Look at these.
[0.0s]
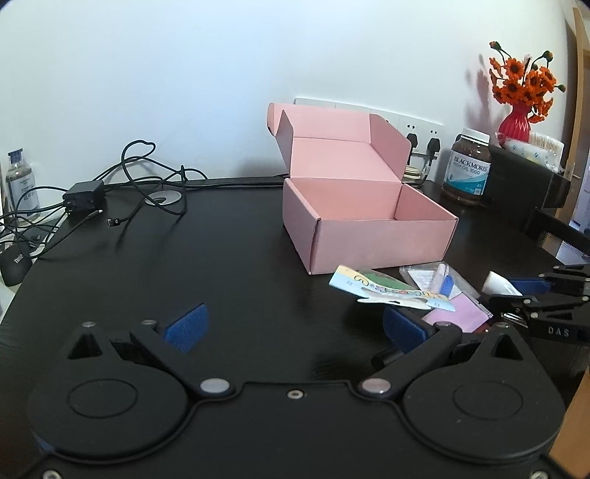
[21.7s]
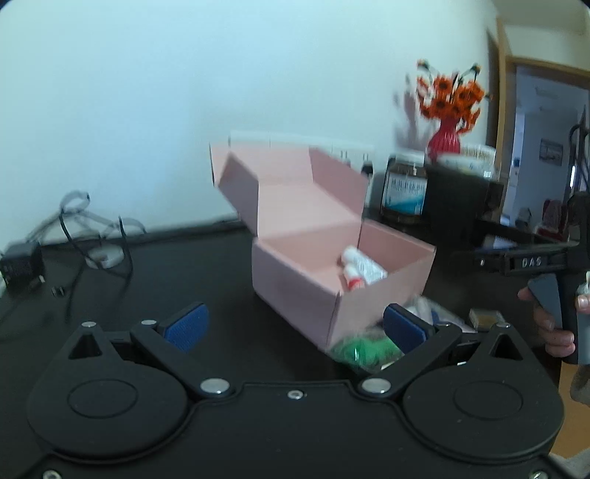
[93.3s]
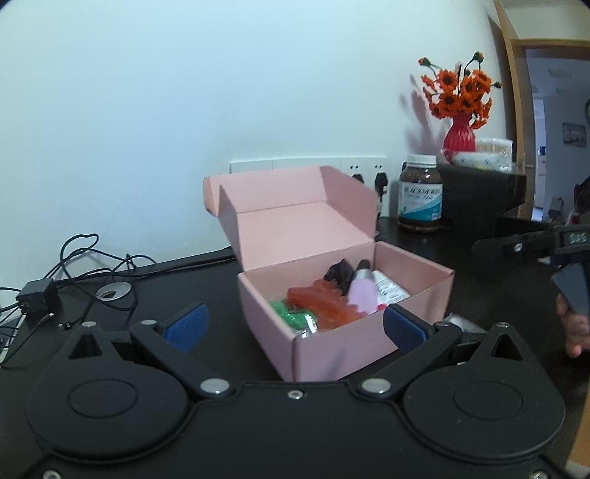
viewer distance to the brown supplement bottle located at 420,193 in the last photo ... 520 millimeters.
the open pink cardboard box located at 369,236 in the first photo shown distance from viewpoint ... 250 millimeters.
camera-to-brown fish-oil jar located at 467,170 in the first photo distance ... 484 millimeters.
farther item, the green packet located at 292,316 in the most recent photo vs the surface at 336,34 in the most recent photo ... The surface at 336,34 in the most recent photo.
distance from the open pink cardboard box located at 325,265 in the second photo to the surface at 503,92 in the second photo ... 1633 millimeters.
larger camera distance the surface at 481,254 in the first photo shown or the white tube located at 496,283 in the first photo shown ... The surface at 481,254 in the first photo shown.
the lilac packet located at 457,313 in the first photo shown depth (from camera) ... 186 millimeters.
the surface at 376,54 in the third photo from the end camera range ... 485 millimeters.
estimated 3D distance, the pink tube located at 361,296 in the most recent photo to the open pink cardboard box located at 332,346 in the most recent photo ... 103 millimeters.
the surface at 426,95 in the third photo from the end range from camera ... 568 millimeters.
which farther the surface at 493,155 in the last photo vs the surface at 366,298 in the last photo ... The surface at 493,155 in the last photo.
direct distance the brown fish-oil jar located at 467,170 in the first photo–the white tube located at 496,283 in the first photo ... 358 millimeters.
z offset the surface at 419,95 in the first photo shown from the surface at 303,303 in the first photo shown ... 337 millimeters.
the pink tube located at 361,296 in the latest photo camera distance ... 270 millimeters.
